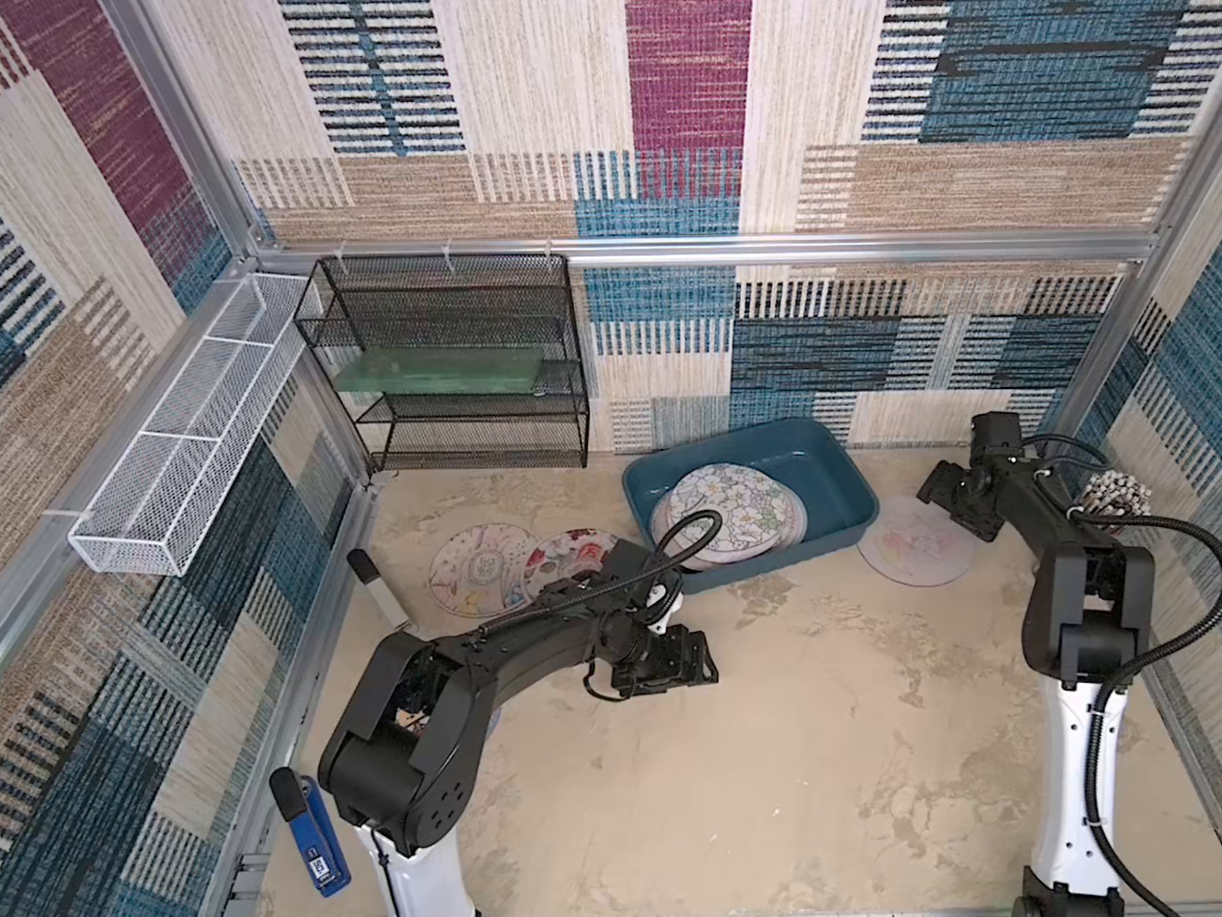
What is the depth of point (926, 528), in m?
1.133
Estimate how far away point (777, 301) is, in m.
1.056
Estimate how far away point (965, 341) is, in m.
1.113
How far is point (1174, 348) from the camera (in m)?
0.962
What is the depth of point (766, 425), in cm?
122.1
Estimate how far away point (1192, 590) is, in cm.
94.6
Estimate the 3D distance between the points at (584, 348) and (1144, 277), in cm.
79.5
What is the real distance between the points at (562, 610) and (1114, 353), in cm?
93.6
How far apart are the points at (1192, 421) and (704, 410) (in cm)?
68.4
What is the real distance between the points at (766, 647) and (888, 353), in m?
0.499
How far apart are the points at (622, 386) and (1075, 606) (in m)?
0.742
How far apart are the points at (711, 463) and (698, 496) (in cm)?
7.1
